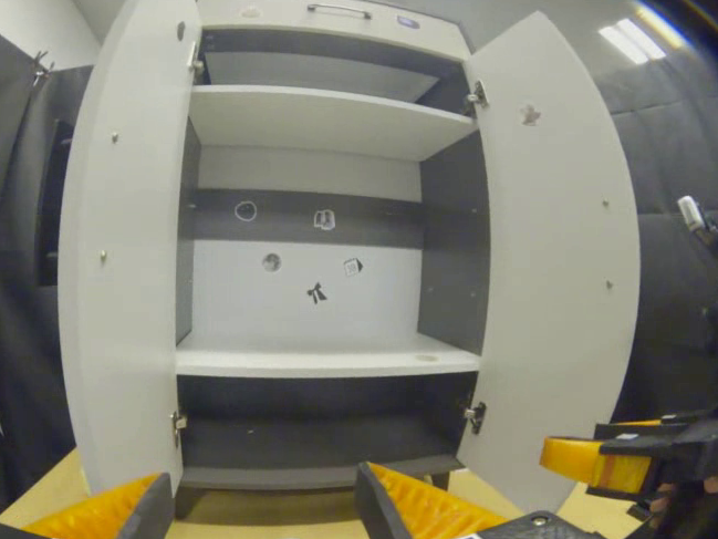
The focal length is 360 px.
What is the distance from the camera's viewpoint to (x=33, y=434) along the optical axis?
0.547 m

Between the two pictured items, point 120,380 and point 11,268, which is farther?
point 11,268

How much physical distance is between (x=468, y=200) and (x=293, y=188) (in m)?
0.357

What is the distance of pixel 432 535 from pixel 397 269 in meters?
0.709

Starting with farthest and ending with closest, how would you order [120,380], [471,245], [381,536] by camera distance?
[471,245], [120,380], [381,536]

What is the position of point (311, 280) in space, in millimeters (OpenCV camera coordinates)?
(-99, 26, 732)

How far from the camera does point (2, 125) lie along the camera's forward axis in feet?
1.630

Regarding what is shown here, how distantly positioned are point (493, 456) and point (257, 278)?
1.914 feet

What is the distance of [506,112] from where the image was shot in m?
0.485

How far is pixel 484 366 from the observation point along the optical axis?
0.528 meters

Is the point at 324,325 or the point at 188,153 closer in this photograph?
the point at 188,153

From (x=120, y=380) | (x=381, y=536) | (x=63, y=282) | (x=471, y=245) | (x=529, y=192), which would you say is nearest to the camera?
(x=381, y=536)

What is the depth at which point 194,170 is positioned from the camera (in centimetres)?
61.6

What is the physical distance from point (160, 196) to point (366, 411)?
2.089ft

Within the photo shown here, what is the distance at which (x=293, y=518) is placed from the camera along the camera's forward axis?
0.450 m

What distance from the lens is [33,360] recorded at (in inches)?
22.90

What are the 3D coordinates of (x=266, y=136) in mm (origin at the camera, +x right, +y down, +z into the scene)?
(-174, -313, 662)

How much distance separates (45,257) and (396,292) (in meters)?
0.685

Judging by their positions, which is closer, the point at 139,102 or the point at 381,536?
the point at 381,536

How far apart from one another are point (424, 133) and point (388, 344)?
0.459 meters

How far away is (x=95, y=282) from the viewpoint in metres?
0.185

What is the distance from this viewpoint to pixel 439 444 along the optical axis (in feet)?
1.852

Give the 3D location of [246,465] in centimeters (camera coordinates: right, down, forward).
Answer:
(-15.6, 34.4, 44.6)
